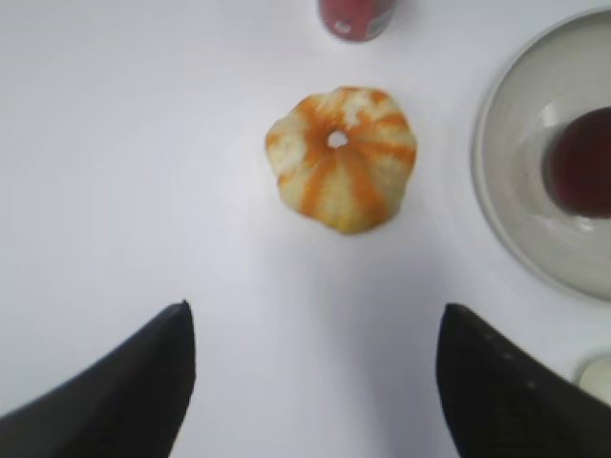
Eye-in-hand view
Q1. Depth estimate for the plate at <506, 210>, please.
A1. 32.6 cm.

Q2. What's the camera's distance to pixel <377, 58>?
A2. 34.4 cm.

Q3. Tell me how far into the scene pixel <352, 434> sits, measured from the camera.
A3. 33.6 cm.

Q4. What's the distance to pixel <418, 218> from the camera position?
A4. 34.0 cm.

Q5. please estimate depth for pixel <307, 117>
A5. 32.1 cm.

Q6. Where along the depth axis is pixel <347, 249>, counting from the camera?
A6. 34.0 cm.

